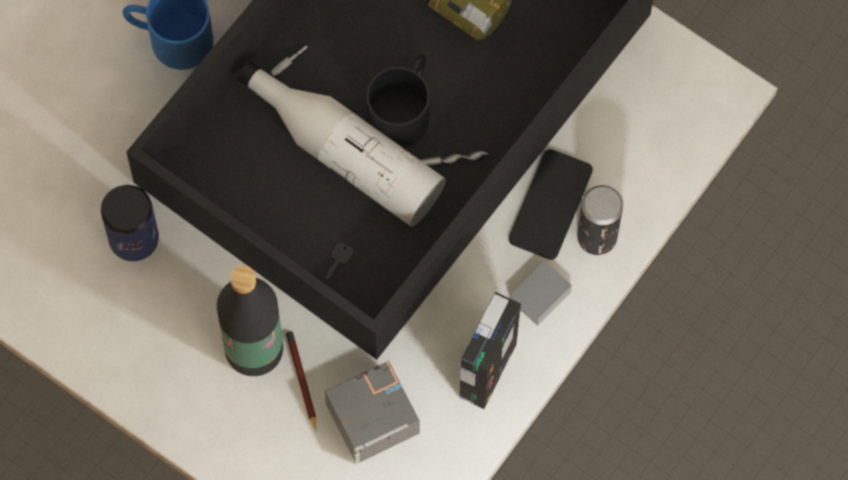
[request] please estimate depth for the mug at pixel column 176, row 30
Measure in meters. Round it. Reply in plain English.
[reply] The camera sees the mug at pixel column 176, row 30 at a depth of 4.4 meters.
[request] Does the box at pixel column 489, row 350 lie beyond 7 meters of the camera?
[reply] No
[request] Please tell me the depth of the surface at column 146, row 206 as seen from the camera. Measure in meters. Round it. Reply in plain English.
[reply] The surface at column 146, row 206 sits 4.2 meters from the camera.
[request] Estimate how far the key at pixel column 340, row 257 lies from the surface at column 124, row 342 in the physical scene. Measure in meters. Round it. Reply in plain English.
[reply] The distance separating the surface at column 124, row 342 and the key at pixel column 340, row 257 is roughly 0.3 meters.
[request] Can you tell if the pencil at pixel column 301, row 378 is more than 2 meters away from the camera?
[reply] Yes
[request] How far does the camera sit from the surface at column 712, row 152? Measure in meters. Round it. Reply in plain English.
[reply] The scene depth at the surface at column 712, row 152 is 4.4 meters.
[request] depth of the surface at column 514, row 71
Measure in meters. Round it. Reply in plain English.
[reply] In camera coordinates, the surface at column 514, row 71 has a depth of 4.4 meters.
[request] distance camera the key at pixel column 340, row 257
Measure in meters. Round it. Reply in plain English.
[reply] The range from the camera to the key at pixel column 340, row 257 is 4.3 meters.
